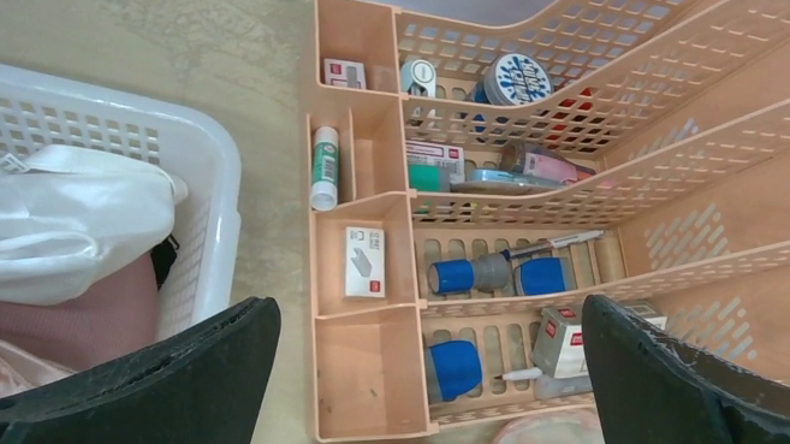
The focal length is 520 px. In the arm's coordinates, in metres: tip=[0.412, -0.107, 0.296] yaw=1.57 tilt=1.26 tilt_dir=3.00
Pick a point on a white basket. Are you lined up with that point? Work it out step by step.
White basket: at (13, 110)
Going straight down, the gripper lands at: (291, 383)
Gap right in the picture: about -0.182 m
Gap up in the picture: about 0.133 m
Picture right, in the arm's axes = (cos(yaw), sin(yaw)) = (cos(1.57), sin(1.57)) = (0.001, 1.000)
Picture up, in the arm's axes = (-sin(yaw), cos(yaw)) = (-1.000, 0.001)
Move = gap right * picture right + gap up * picture up = -0.182 * (0.001, 1.000) + 0.133 * (-1.000, 0.001) = (-0.133, -0.182) m
Target = tip + move = (0.412, -0.107) + (-0.133, -0.182) = (0.279, -0.289) m
Length of the move = sqrt((-0.133)^2 + (-0.182)^2) = 0.225 m
Lined up (within 0.02 m)? 0.225 >= 0.02, so no
